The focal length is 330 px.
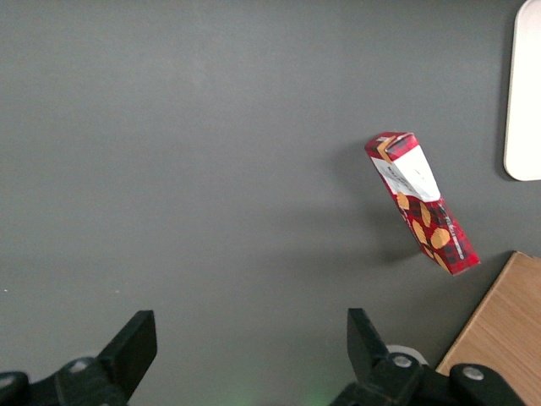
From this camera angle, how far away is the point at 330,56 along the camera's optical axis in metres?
0.486

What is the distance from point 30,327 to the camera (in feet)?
1.993

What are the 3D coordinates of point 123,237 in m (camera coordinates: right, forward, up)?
(-0.256, 0.561, -0.051)

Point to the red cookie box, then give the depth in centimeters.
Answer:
(419, 203), 45.6 centimeters

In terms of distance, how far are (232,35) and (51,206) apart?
0.410 m

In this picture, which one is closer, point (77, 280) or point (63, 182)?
point (63, 182)

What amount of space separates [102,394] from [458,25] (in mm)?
588

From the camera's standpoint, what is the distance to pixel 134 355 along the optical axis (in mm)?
126

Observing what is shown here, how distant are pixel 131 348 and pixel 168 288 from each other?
0.486 meters

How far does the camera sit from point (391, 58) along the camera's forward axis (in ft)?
1.590

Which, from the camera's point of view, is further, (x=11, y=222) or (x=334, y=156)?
(x=11, y=222)

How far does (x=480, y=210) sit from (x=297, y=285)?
327mm

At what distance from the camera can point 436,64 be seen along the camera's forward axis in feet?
1.591

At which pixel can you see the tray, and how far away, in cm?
[526, 93], 48.9 cm

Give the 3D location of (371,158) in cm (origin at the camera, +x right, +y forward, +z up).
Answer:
(15.5, 51.5, 7.7)

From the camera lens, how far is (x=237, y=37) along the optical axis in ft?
1.584

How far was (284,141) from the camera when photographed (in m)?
0.516

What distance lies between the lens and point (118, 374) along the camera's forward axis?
0.114m

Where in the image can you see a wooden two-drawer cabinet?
[503,339]

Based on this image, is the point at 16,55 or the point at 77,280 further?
the point at 77,280
